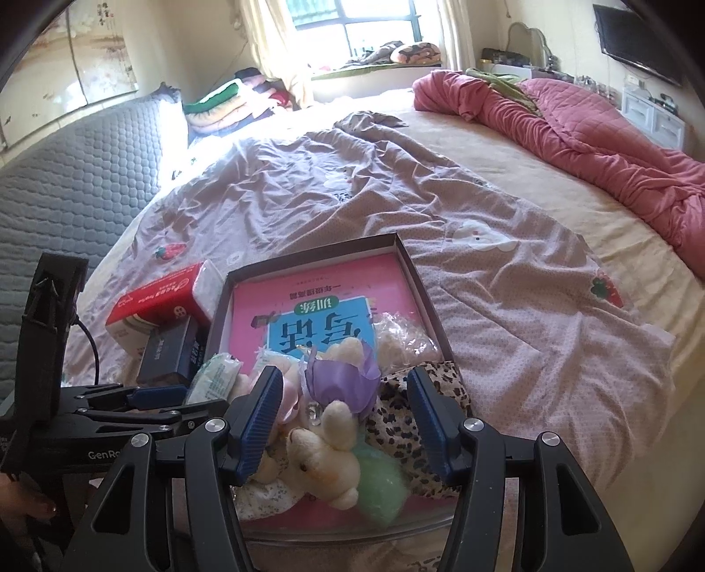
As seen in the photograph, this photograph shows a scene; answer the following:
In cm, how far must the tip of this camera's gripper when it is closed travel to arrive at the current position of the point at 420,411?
4.3

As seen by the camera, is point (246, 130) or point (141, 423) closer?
point (141, 423)

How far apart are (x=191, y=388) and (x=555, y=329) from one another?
337mm

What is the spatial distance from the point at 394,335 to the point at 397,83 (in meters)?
2.999

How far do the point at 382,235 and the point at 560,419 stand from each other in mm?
279

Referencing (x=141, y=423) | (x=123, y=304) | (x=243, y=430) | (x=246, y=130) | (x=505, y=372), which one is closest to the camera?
(x=243, y=430)

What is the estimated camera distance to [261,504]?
13.9 centimetres

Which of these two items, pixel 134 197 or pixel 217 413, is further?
pixel 134 197

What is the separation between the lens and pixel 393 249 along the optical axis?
13.12 inches

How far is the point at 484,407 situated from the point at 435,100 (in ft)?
3.521

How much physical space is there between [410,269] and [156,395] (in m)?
0.278

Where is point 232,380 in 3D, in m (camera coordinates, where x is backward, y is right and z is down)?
(-0.191, -0.089, 0.061)

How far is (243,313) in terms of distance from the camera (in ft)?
1.032

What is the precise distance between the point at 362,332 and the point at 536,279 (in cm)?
20.6

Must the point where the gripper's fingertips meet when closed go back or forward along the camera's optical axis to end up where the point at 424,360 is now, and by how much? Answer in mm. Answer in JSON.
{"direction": "forward", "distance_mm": 68}

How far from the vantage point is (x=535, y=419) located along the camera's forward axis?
0.570ft

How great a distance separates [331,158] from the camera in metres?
0.629

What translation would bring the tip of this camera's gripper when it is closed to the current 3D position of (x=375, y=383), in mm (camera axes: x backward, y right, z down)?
(-13, 14, 8)

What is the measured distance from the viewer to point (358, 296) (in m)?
0.303

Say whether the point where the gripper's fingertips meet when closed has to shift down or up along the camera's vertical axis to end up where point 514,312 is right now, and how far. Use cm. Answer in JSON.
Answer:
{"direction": "up", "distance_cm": 2.5}

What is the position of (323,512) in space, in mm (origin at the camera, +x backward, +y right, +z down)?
(-163, -19, 163)

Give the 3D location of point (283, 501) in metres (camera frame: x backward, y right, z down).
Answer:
(-0.147, -0.044, 0.138)

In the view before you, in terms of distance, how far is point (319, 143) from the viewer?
711 millimetres

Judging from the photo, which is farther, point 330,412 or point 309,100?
point 309,100

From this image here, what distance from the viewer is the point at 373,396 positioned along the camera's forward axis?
0.143 metres

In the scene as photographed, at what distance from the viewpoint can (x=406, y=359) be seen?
7.77 inches

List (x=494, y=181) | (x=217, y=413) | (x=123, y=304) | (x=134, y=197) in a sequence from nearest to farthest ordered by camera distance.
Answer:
(x=217, y=413)
(x=123, y=304)
(x=494, y=181)
(x=134, y=197)
